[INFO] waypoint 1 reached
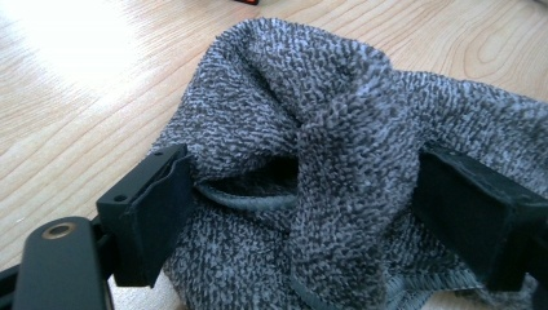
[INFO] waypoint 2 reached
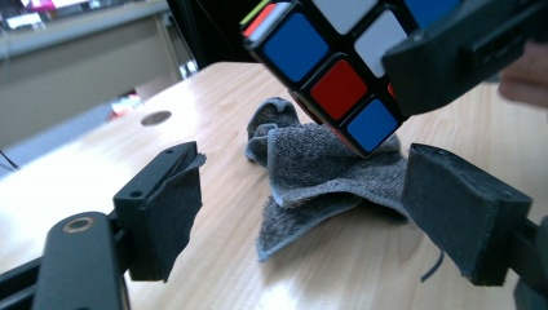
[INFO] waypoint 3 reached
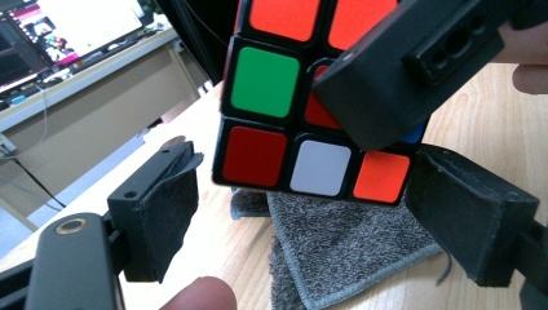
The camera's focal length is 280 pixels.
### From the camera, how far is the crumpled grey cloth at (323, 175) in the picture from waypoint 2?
about 24.4 centimeters

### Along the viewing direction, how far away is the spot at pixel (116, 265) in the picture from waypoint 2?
about 5.3 centimeters

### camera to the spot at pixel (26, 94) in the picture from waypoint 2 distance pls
about 123.2 centimeters

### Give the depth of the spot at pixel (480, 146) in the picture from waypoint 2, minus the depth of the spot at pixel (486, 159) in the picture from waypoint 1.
18.1 centimeters

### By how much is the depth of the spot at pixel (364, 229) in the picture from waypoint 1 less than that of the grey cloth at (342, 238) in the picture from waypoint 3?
11.9 centimeters

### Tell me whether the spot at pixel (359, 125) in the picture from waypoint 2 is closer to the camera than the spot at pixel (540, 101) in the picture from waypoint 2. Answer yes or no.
yes

